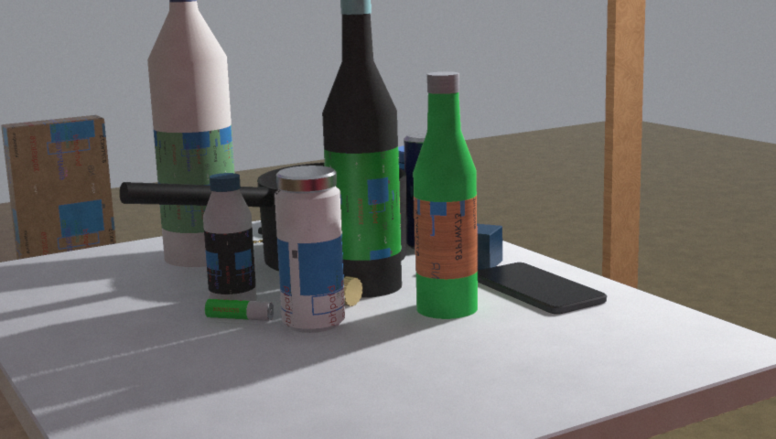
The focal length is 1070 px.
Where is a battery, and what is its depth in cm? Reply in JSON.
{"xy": [239, 309], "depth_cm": 103.3}
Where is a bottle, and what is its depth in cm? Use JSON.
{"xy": [445, 208], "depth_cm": 99.9}
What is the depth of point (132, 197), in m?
1.075
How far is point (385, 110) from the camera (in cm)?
106.2
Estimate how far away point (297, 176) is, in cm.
96.4
